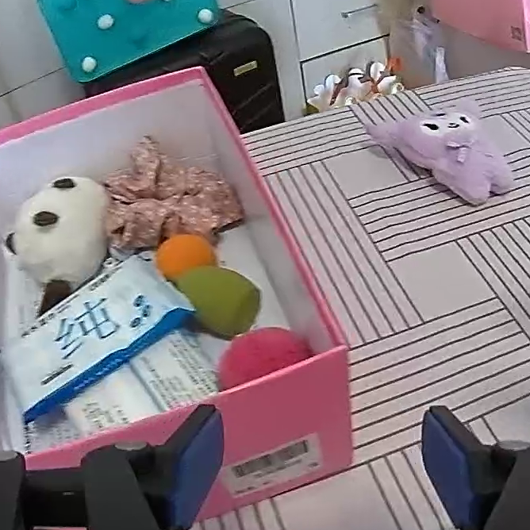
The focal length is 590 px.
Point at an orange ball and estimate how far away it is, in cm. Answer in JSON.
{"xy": [178, 255], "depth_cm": 38.6}
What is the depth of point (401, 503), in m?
0.293
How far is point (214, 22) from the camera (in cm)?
100.5
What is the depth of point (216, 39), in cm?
101.4
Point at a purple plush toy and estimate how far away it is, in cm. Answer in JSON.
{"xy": [452, 144], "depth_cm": 44.8}
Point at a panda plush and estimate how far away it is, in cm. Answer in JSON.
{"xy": [59, 244], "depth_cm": 38.4}
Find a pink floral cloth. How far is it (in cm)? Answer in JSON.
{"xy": [161, 197], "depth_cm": 43.4}
